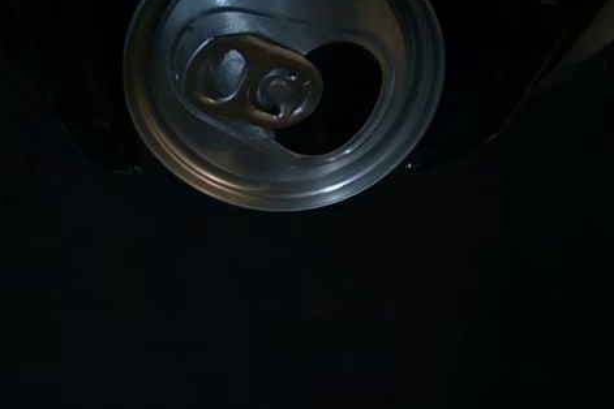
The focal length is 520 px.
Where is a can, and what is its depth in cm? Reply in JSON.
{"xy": [284, 54], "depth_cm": 7.5}
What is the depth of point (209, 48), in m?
0.08
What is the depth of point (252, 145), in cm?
9.1
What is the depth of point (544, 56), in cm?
7.7
